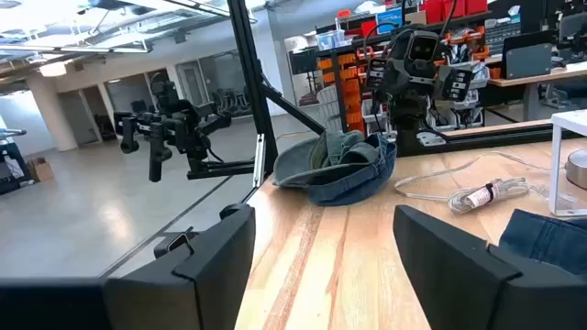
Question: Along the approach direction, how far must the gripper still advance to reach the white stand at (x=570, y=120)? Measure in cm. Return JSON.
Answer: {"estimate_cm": 24.7}

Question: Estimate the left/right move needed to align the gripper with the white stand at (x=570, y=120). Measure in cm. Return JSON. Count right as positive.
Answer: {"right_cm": 31.2}

